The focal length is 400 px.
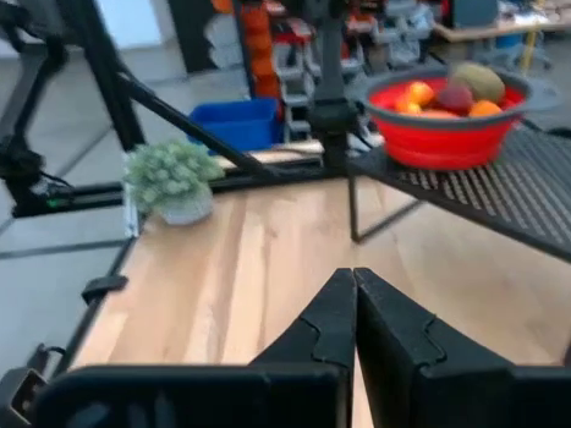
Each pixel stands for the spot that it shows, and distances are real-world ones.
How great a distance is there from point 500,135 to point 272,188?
1.444ft

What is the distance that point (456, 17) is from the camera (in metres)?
2.04

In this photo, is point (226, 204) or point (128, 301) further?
point (226, 204)

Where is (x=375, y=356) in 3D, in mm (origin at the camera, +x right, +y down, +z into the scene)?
(18, 29, 79)

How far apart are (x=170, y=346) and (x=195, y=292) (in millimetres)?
90

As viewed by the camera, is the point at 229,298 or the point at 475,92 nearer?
the point at 475,92

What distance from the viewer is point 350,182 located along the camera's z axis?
20.90 inches

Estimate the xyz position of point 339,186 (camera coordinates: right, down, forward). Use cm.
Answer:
(10.1, -5.1, 73.3)

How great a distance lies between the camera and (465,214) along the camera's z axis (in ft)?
1.30

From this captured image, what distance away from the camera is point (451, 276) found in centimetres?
50.0

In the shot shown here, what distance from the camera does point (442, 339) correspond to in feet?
0.21

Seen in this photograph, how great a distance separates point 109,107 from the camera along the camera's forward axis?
0.67 metres

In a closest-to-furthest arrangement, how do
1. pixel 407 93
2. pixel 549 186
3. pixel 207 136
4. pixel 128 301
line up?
1. pixel 549 186
2. pixel 407 93
3. pixel 128 301
4. pixel 207 136

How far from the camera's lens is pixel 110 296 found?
1.882 feet

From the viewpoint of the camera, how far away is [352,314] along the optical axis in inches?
2.97

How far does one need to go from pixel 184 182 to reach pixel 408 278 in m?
0.36

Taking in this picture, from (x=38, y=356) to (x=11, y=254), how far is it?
2.19m

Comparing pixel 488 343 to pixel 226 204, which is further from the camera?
pixel 226 204

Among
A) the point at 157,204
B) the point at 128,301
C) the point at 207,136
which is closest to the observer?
the point at 128,301

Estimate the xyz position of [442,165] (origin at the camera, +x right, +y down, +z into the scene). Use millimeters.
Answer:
(177, -55, 437)

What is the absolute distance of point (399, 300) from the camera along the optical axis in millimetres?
82

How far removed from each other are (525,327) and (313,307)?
1.455 ft

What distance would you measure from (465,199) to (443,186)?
33mm
